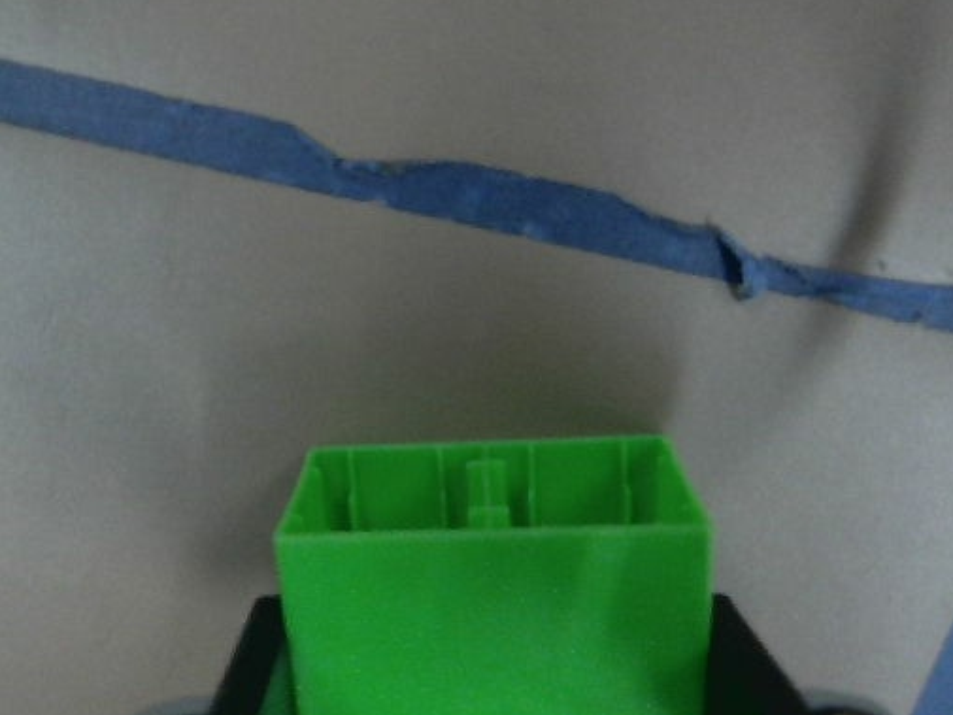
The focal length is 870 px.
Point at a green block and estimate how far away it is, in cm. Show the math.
Pixel: (506, 589)
Edge pixels: (285, 614), (708, 602)
Apparent size = √((708 − 285)² + (614 − 602)²) = 423 px
Real size ≈ 6.1 cm
Distance from the camera = focal length × real size ÷ apparent size = 870 × 6.1 ÷ 423 = 12.5 cm
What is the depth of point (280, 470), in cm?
15.8
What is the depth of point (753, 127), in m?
0.136
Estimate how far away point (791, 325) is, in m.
0.144
